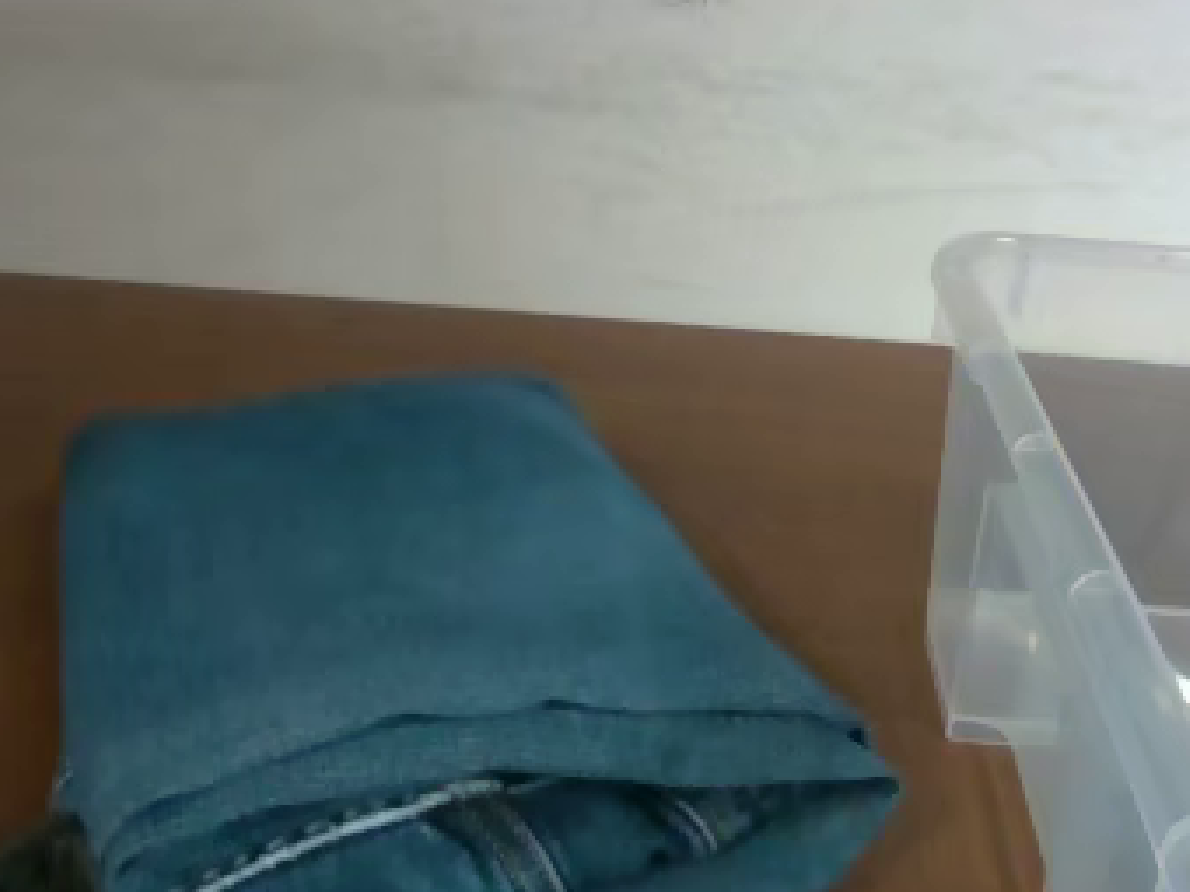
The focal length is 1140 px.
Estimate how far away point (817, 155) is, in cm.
58.7
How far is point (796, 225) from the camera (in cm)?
60.6
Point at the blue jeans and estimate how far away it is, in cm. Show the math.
Position in the image: (470, 781)
Edges: (63, 742), (821, 688)
Apparent span = sqrt((821 - 63)**2 + (742 - 688)**2) = 760 px
Real span ~ 18.6 cm
Depth = focal length * real span / apparent span = 1140 * 18.6 / 760 = 27.9 cm
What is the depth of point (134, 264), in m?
0.647
